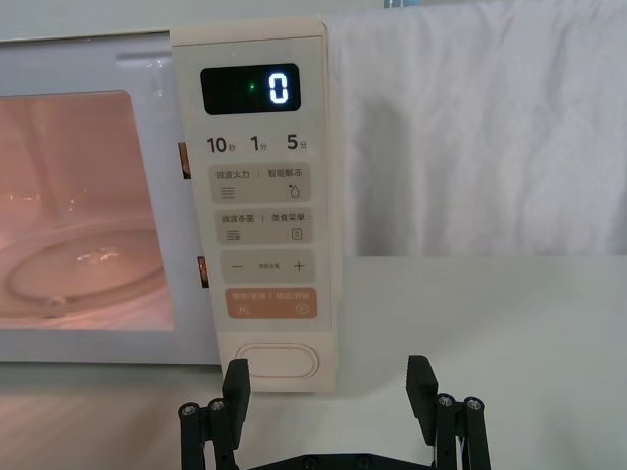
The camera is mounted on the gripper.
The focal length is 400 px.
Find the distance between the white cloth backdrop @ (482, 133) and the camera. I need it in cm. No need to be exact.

54 cm.

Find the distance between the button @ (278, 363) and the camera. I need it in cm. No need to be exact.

28 cm.

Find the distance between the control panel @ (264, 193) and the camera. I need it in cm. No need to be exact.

23 cm.

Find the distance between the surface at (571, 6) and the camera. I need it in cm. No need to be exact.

48 cm.

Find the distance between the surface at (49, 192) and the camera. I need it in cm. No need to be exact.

53 cm.

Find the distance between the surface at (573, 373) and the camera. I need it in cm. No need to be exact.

31 cm.

